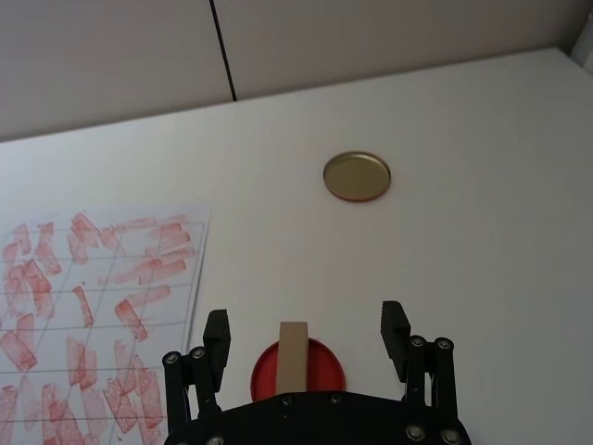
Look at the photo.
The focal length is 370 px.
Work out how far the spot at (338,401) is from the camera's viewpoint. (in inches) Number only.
4.5
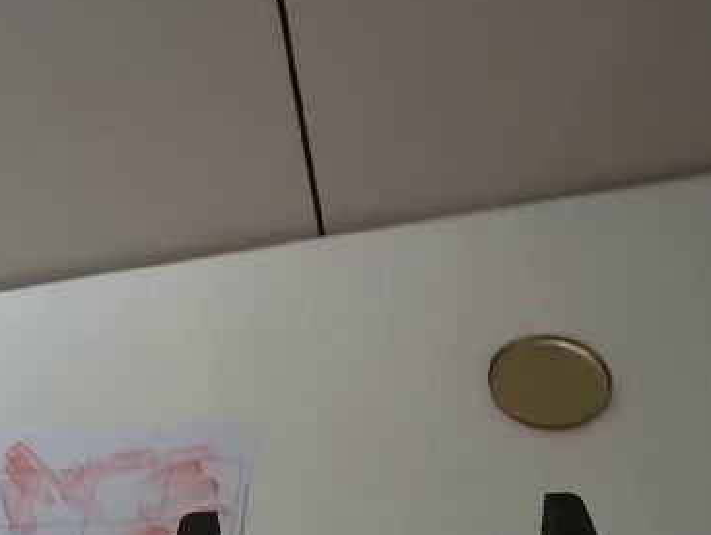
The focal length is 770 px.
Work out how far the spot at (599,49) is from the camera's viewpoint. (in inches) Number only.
17.8
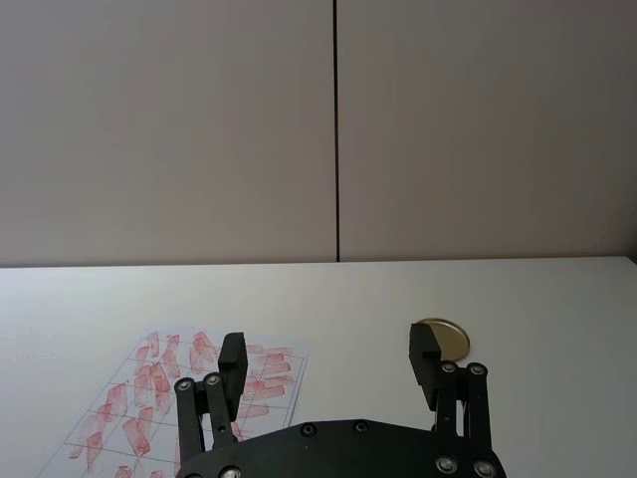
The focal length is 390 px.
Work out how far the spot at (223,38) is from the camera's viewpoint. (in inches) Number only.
16.9
